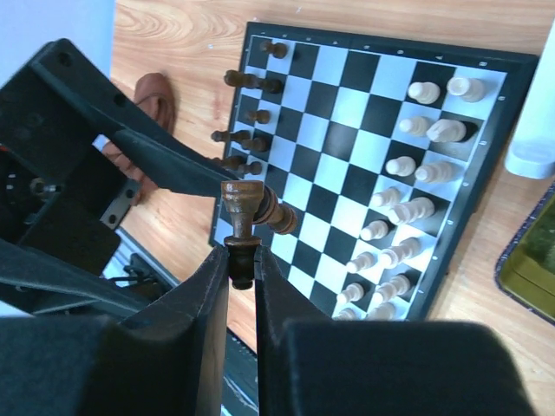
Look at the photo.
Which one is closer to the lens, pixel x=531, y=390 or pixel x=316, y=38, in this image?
Pixel x=531, y=390.
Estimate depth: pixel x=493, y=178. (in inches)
~11.2 inches.
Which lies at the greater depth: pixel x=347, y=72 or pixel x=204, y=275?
Pixel x=347, y=72.
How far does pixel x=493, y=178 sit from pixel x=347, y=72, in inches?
~5.9 inches.
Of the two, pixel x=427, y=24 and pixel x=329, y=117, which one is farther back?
Pixel x=329, y=117.
